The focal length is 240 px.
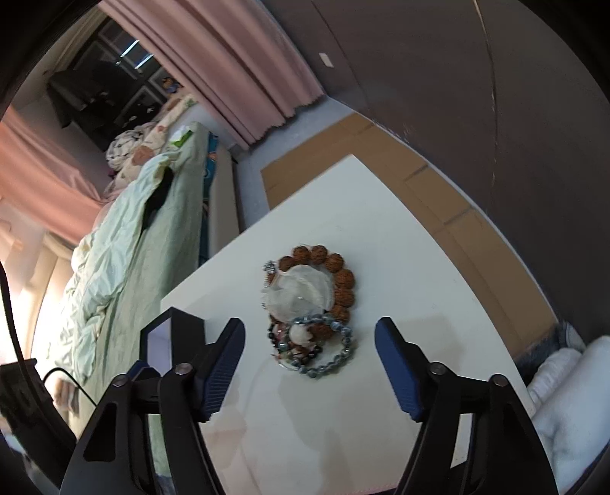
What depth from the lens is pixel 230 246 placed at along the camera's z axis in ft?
1.163

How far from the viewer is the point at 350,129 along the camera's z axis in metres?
1.092

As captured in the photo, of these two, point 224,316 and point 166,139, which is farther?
point 166,139

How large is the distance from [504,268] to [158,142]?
2039 mm

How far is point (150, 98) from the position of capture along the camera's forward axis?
157.5 centimetres

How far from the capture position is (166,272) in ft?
1.567

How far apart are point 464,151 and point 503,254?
31.2cm

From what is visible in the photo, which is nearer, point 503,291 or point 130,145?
point 503,291

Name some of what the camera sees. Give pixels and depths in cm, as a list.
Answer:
- white table (400, 243): 21.2 cm

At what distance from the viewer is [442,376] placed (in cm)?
6.7

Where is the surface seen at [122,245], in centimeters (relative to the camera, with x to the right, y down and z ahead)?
(-68.1, -6.3, 66.2)

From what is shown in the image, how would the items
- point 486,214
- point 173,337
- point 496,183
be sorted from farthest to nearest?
point 486,214 → point 496,183 → point 173,337

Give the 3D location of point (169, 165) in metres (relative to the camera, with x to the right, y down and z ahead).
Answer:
(-0.599, -0.416, 0.825)

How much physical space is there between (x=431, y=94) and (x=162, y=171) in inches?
36.59

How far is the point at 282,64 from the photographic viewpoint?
3.531ft

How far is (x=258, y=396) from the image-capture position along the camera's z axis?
217 millimetres

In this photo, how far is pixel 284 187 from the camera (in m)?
1.123

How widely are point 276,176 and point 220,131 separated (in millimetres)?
631
